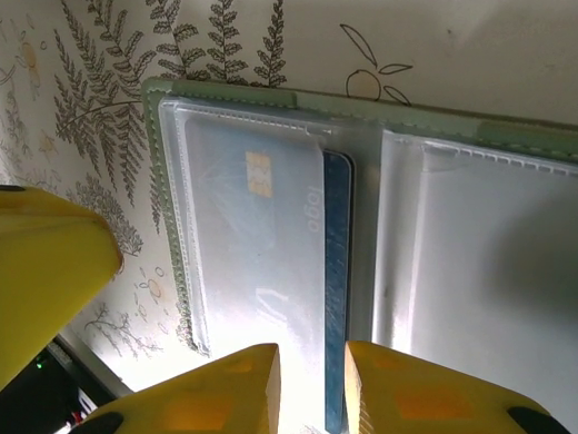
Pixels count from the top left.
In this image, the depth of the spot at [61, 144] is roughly 21.2 cm.
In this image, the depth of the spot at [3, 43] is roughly 21.7 cm.
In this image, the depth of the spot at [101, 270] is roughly 10.7 cm.
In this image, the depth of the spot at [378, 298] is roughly 10.0 cm.
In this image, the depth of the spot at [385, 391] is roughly 7.0 cm.
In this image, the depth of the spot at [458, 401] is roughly 6.8 cm.
